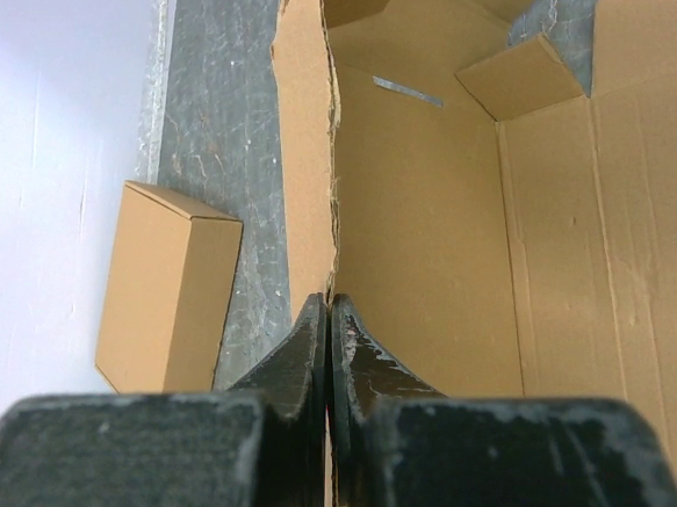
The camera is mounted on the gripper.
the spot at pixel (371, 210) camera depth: 8.7 in
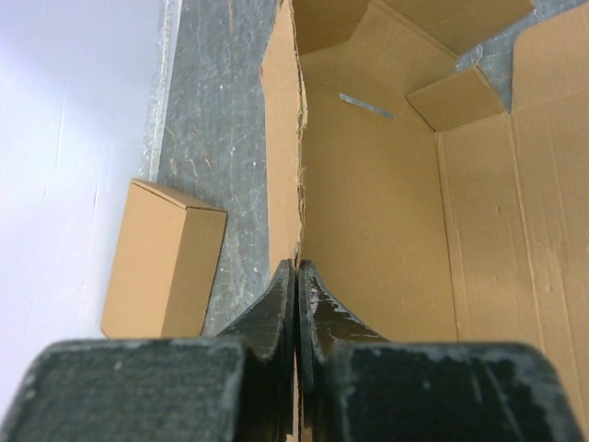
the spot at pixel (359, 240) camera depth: 9.3 in
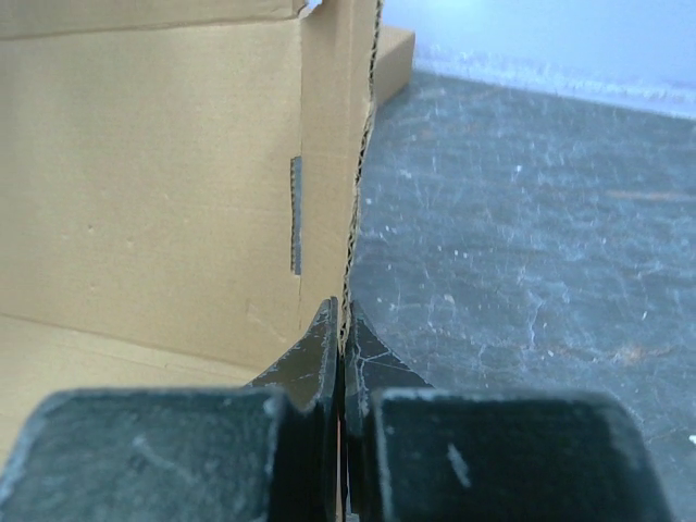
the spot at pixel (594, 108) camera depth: 18.7 in
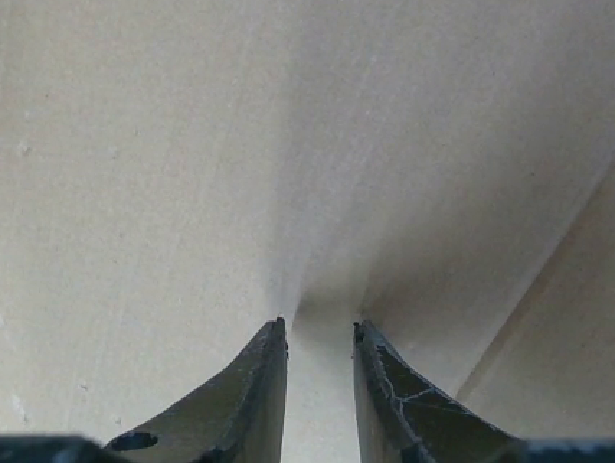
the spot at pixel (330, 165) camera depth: 5.3 in
